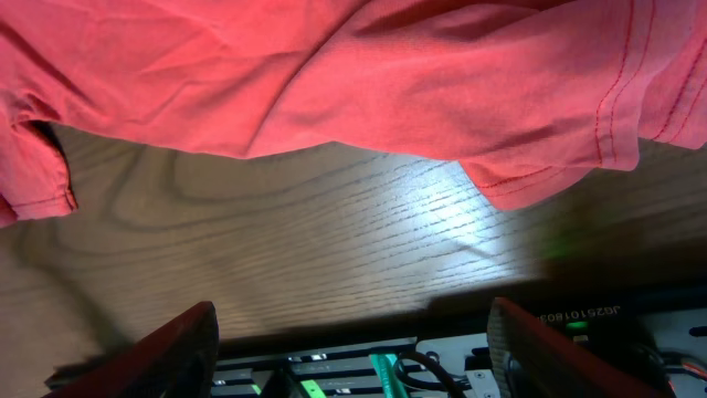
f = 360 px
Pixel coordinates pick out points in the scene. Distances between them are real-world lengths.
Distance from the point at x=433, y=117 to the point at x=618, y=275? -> roughly 14.5 centimetres
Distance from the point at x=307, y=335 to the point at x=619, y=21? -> roughly 30.2 centimetres
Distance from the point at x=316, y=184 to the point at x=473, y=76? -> roughly 12.4 centimetres
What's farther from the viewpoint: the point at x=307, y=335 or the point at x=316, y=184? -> the point at x=307, y=335
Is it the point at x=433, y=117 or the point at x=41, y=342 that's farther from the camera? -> the point at x=41, y=342
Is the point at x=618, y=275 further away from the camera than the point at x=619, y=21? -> yes
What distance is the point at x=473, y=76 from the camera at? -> roughly 17.3 centimetres
